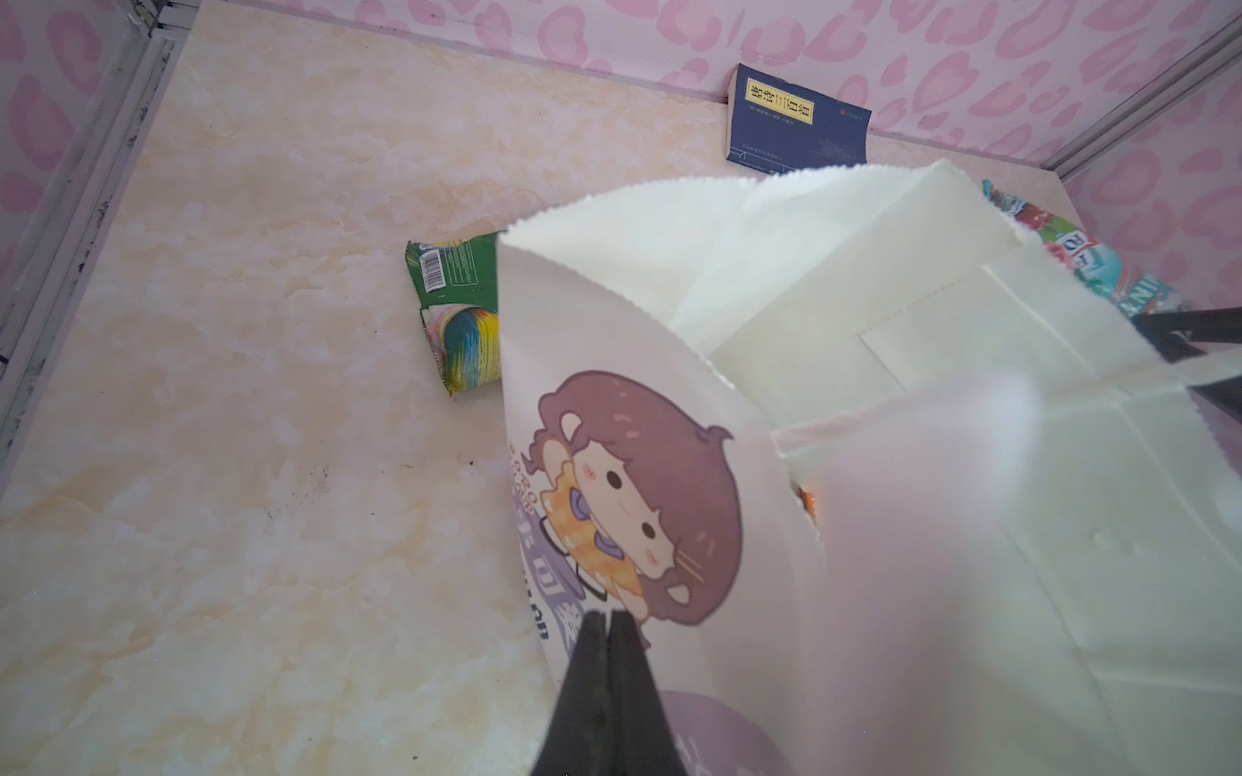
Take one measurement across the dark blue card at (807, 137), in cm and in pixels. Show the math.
Real size ~ 18.4 cm
Endpoints: (729, 110), (865, 157)
Size in pixels = sqrt((865 - 729)**2 + (157 - 110)**2) = 144 px
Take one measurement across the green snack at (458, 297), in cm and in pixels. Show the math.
Real size ~ 12.0 cm
Endpoints: (452, 242), (468, 389)
Size in pixels = sqrt((468 - 452)**2 + (389 - 242)**2) = 148 px
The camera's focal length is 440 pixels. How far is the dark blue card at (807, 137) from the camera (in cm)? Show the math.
Distance from the camera = focal length * real size / size in pixels = 440 * 18.4 / 144 = 56.2 cm
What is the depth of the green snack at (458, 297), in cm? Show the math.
Distance from the camera = focal length * real size / size in pixels = 440 * 12.0 / 148 = 35.7 cm
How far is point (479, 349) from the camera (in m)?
0.323
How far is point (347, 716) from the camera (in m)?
0.258
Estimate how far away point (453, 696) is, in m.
0.273
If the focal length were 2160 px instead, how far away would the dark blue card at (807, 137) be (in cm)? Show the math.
Distance from the camera = focal length * real size / size in pixels = 2160 * 18.4 / 144 = 276.0 cm
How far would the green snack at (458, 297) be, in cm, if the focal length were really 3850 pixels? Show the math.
Distance from the camera = focal length * real size / size in pixels = 3850 * 12.0 / 148 = 312.2 cm
